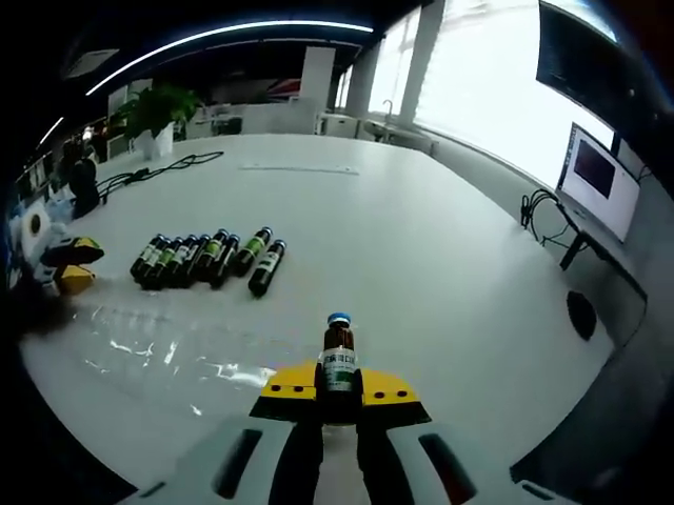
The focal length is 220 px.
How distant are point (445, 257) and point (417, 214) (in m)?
0.125

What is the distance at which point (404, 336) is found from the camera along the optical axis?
17.6 centimetres

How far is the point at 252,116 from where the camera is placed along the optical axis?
0.999 meters

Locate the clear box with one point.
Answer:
(174, 352)

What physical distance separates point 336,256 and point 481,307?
6.95 inches

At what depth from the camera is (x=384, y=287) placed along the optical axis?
22.0 centimetres

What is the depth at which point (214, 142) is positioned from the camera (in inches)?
28.70

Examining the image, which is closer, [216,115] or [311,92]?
[216,115]

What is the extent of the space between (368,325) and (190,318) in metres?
0.155

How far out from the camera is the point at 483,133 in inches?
40.55

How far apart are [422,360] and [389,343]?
0.031 metres

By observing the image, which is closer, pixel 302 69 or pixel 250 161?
pixel 250 161

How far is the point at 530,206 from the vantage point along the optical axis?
1.519 ft

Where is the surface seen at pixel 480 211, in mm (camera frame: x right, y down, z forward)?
(329, -116, 469)

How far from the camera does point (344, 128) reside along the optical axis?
2528 millimetres

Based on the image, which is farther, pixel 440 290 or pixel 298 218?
pixel 298 218

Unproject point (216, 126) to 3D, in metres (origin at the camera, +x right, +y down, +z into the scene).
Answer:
(-2.249, -2.291, 2.855)

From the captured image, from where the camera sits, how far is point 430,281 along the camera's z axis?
23.7 centimetres
